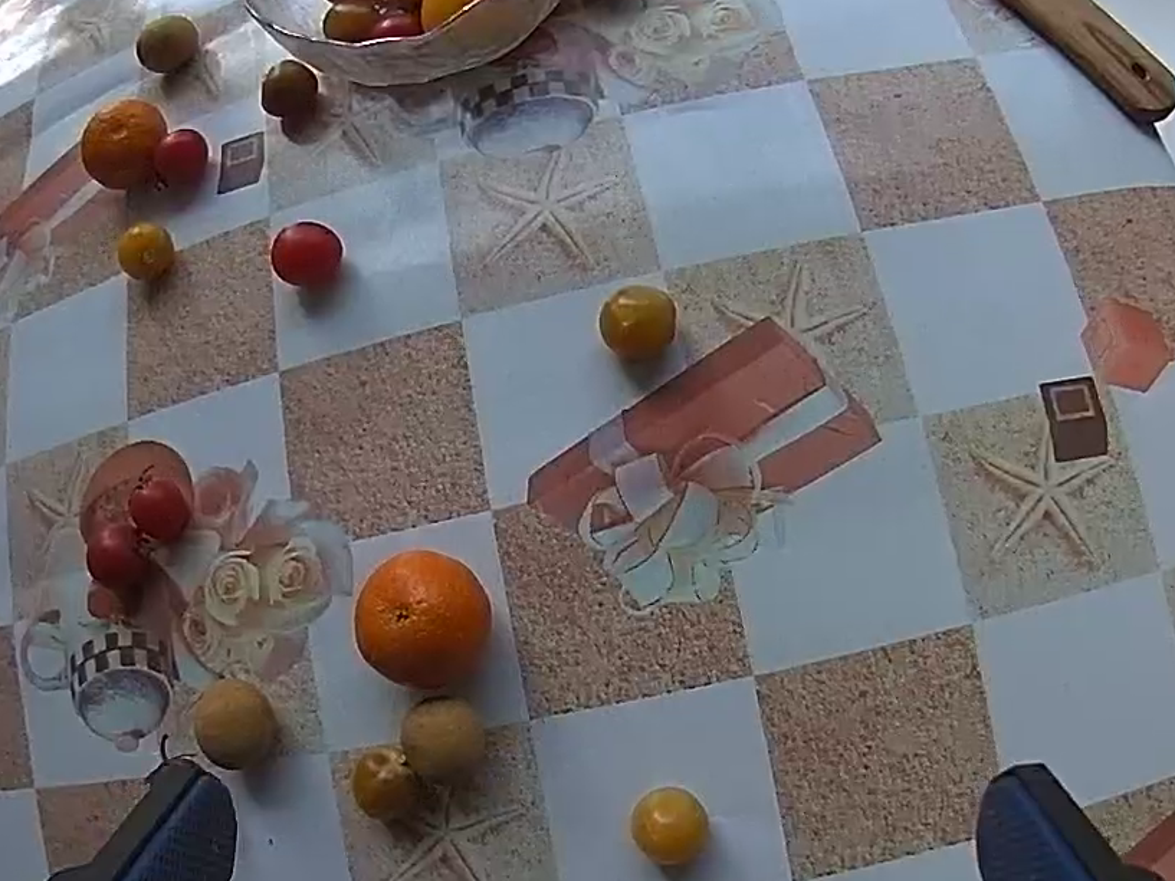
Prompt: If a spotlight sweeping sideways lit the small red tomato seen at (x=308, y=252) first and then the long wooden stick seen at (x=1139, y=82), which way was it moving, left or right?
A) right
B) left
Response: A

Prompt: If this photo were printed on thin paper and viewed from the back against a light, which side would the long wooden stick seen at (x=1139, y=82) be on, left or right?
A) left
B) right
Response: A

